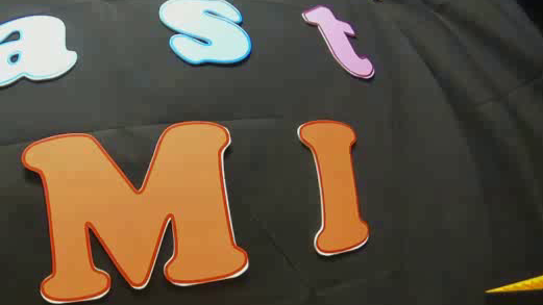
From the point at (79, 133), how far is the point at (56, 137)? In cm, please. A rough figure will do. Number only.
4
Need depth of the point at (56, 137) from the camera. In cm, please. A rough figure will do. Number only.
51
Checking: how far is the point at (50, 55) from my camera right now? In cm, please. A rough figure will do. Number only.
55
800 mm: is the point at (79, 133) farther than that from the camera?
no
